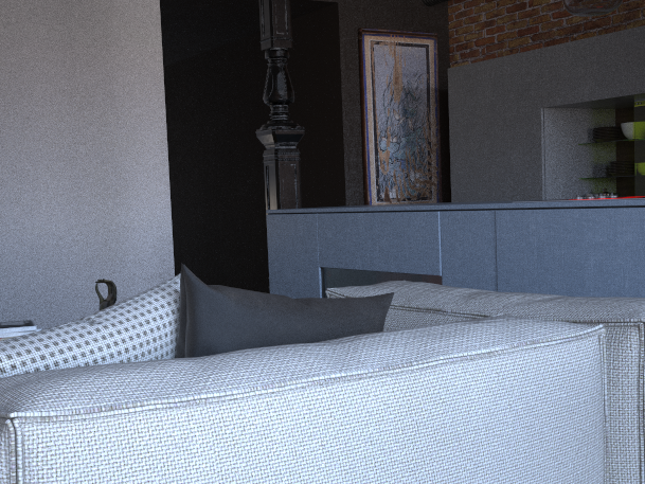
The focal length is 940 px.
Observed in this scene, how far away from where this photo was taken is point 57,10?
6293mm

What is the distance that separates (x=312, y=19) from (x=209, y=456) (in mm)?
6927

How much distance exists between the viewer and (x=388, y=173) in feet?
25.2

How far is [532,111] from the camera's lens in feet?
20.7

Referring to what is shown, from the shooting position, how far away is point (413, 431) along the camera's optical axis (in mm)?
1363

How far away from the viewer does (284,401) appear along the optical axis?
4.18 feet

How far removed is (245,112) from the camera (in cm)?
890

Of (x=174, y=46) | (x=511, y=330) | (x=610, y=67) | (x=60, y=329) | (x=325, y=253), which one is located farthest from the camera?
(x=174, y=46)

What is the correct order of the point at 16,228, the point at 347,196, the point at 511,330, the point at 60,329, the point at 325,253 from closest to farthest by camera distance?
the point at 60,329 < the point at 511,330 < the point at 325,253 < the point at 16,228 < the point at 347,196

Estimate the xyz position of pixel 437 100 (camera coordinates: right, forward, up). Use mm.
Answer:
(966, 7948, 1186)

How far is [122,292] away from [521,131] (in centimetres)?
296

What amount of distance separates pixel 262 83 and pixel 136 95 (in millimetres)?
2179

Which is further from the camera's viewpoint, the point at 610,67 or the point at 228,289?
the point at 610,67

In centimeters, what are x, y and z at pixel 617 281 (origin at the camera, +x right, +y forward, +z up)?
(90, 288, -12)

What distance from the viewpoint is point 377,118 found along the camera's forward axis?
763cm

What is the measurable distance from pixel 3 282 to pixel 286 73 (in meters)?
2.48

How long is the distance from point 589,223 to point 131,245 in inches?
167

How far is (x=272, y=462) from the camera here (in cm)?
124

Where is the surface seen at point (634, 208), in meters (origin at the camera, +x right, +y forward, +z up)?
(0.93, 2.81, 0.10)

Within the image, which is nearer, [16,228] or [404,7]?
[16,228]

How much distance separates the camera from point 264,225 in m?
8.72

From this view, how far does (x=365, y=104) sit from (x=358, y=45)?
0.47 meters
